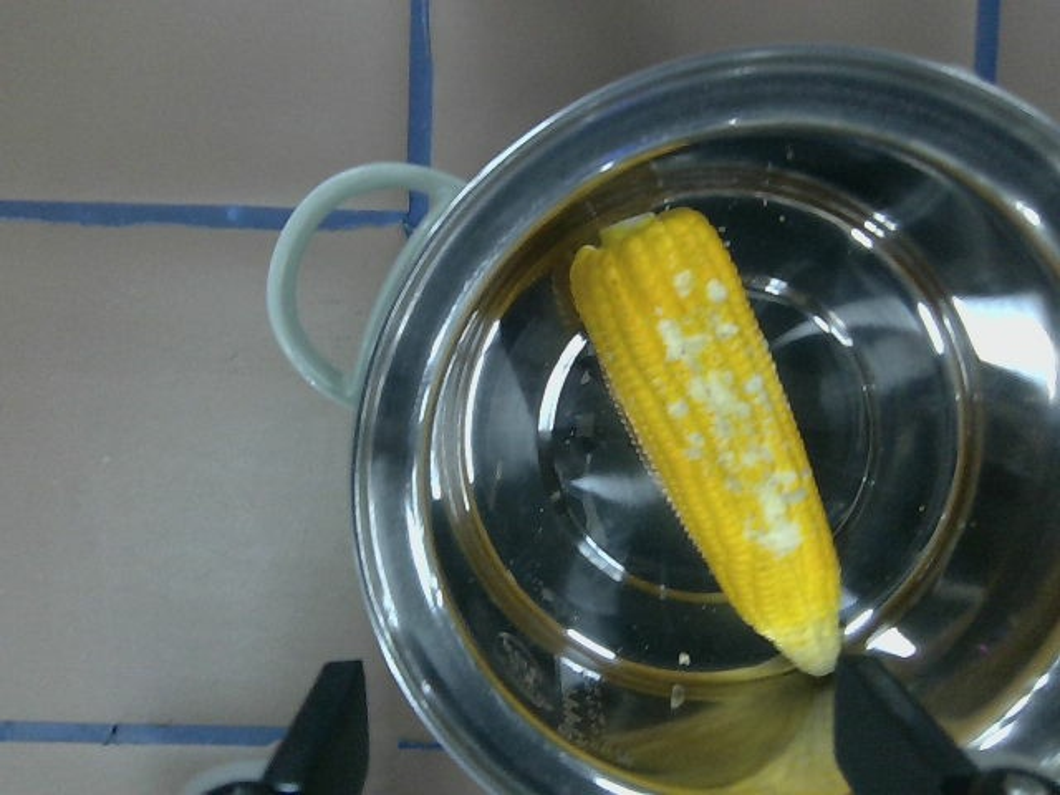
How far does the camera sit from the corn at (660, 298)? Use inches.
9.5 in
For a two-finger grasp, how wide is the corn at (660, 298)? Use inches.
1.9 in
